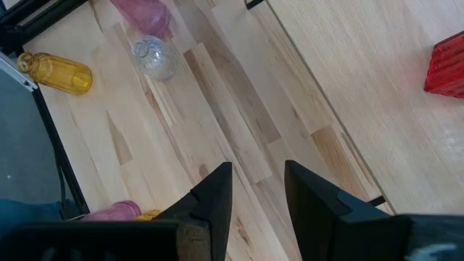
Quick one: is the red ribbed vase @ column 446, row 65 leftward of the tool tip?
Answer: No.
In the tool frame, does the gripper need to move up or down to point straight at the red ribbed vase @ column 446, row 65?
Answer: up
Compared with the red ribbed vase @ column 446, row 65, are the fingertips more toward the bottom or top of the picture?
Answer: Bottom.
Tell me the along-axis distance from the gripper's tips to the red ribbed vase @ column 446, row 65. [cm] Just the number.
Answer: 13.3
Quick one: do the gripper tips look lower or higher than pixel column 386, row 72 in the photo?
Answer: Lower.
